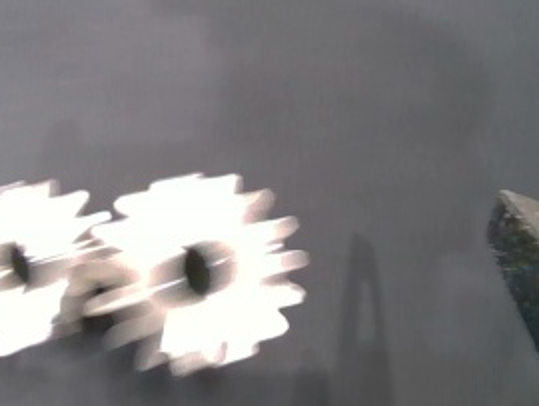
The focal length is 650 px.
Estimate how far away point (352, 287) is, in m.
0.20
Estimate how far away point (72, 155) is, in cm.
19.1
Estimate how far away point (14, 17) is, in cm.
19.0
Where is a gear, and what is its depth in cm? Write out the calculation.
Location: (200, 263)
Endpoints: (186, 372), (206, 179)
Size in pixels = √((206 - 186)² + (372 - 179)²) = 194 px
Actual size ≈ 5.1 cm
Distance from the camera = focal length × actual size / size in pixels = 650 × 5.1 / 194 = 17.1 cm
